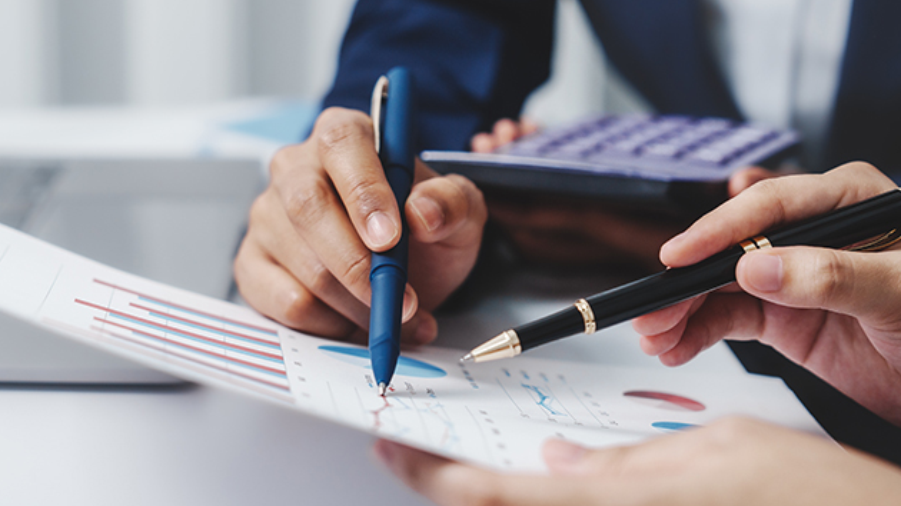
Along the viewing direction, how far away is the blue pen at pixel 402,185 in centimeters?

Approximately 34.5 centimeters.

